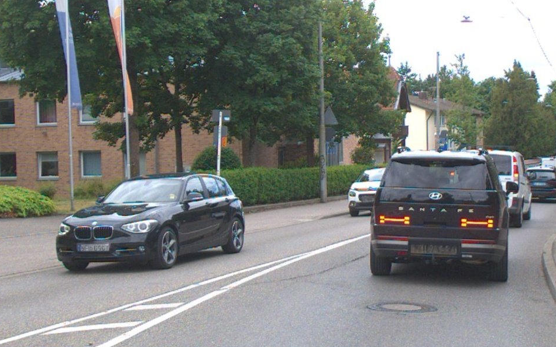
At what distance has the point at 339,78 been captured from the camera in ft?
157

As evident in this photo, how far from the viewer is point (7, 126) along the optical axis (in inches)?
2249

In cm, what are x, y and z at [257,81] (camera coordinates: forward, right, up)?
(3467, -74, 324)

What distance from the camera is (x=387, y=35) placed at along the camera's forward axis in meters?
51.4

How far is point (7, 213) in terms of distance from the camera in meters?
25.7

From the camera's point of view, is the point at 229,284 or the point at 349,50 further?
the point at 349,50

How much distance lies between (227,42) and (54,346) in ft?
105

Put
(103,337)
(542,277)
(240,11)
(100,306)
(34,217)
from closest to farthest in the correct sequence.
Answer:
1. (103,337)
2. (100,306)
3. (542,277)
4. (34,217)
5. (240,11)

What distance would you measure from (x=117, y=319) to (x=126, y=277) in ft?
13.2

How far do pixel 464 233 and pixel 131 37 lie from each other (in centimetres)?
2115

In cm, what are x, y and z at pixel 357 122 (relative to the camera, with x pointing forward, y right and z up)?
(5007, 422, 258)

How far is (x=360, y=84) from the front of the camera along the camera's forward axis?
161ft

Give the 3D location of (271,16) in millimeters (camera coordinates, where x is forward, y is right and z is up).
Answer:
(35983, -229, 5702)

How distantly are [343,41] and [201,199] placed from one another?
112 feet

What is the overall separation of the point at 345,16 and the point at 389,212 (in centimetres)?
3787

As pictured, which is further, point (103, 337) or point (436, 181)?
point (436, 181)

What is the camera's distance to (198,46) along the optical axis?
38.8m

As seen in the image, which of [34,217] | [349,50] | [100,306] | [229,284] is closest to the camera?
[100,306]

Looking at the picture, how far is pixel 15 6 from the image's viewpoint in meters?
30.8

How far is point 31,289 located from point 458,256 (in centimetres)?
555

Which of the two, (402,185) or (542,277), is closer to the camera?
(402,185)

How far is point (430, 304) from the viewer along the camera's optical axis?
11.0 metres

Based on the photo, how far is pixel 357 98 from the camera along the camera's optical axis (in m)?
49.3
